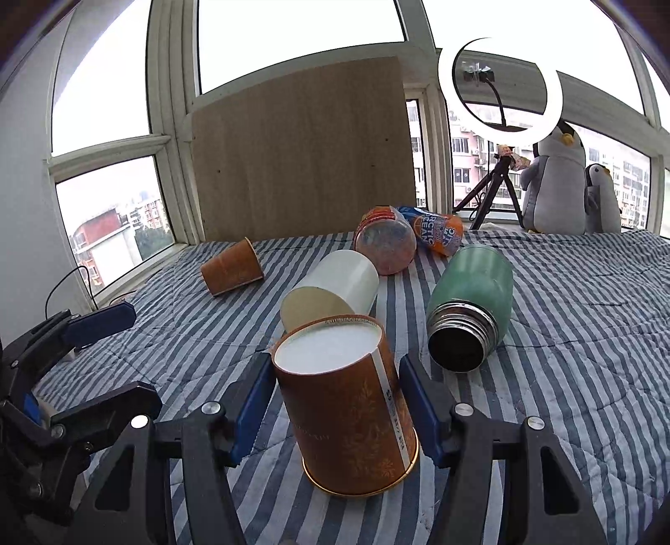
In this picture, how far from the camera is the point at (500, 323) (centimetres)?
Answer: Around 16.3 cm.
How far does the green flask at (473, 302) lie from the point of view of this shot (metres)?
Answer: About 0.166 m.
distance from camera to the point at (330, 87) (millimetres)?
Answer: Maybe 411 mm.
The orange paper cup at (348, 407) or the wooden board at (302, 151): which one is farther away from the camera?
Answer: the wooden board
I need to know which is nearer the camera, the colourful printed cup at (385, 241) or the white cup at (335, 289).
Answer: the white cup
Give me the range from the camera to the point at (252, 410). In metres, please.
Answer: Close to 0.082 m.
